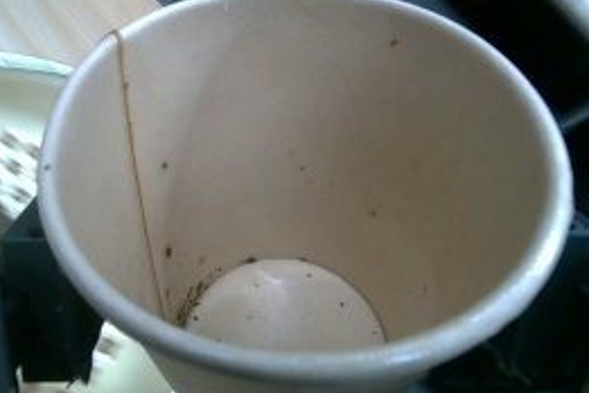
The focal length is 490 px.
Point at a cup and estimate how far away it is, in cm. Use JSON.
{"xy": [305, 179], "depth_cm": 12.1}
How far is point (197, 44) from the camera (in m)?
0.092
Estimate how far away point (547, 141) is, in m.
0.065
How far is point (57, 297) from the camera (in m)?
0.069
